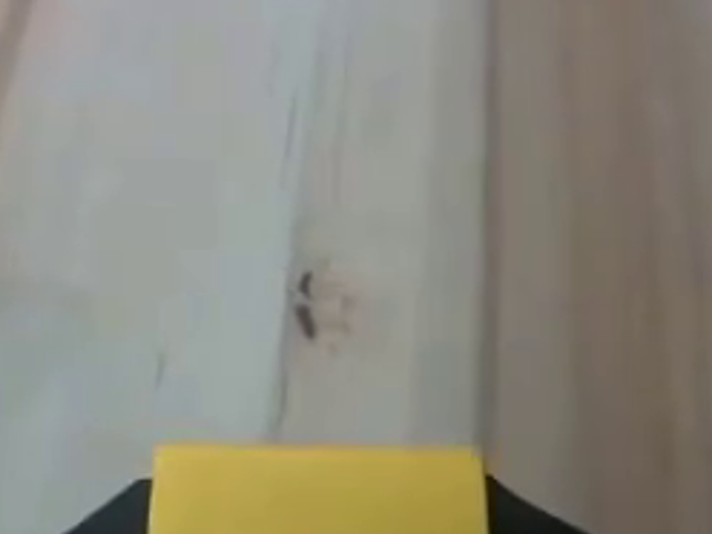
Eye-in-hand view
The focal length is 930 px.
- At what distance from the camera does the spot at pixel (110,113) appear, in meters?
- About 0.12 m from the camera.
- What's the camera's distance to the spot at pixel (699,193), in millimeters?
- It's about 117 mm away.
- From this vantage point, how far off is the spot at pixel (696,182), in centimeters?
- Its depth is about 12 cm.
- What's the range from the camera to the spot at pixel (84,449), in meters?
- I'd estimate 0.10 m.
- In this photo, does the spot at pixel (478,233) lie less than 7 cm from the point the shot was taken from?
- No
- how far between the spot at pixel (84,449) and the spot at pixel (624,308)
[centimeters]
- It comes to 6 cm.
